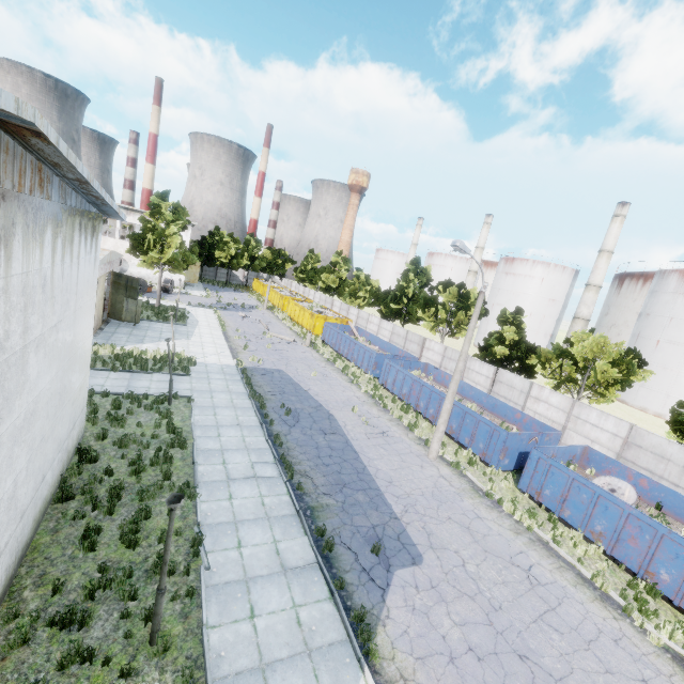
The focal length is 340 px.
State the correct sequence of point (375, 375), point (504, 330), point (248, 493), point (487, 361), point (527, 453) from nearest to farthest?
point (248, 493)
point (527, 453)
point (375, 375)
point (487, 361)
point (504, 330)

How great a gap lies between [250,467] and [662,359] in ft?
163

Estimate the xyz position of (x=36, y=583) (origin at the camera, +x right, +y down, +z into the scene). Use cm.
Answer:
(-665, 525, 745)

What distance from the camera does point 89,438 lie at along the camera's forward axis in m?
12.6

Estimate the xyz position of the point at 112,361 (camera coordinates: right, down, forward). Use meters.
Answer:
(-13.07, 1.13, 19.50)

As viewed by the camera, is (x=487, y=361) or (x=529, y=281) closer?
(x=487, y=361)

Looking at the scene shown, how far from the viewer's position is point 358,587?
9156mm

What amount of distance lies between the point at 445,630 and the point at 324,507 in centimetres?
487

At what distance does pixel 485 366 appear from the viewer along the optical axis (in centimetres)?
2658

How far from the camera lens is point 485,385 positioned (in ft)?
86.9

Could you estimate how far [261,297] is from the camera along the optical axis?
204 ft

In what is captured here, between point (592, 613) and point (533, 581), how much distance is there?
159cm

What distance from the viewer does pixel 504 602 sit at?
9.77 m

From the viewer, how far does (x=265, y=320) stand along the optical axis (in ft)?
143

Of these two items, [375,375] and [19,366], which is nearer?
[19,366]

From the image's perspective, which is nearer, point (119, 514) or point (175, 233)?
point (119, 514)

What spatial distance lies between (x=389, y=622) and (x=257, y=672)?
130 inches

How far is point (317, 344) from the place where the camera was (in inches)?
1387

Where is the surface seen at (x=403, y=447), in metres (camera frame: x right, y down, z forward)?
(3.19, 5.46, 17.75)

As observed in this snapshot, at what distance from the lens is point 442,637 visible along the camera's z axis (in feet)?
27.3

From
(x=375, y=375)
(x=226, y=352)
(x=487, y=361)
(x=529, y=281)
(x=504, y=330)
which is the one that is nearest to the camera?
(x=226, y=352)

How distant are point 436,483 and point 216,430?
395 inches

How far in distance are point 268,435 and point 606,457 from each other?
643 inches
